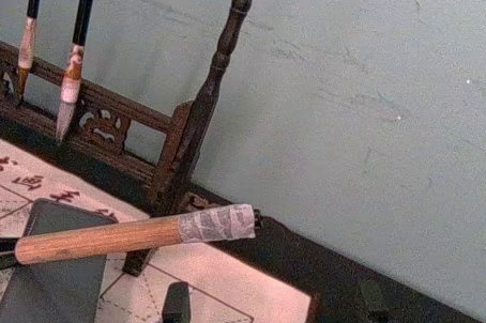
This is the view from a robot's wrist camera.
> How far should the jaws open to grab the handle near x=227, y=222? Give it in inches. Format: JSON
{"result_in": 0.5}
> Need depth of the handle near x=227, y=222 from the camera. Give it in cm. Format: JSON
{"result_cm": 18.0}
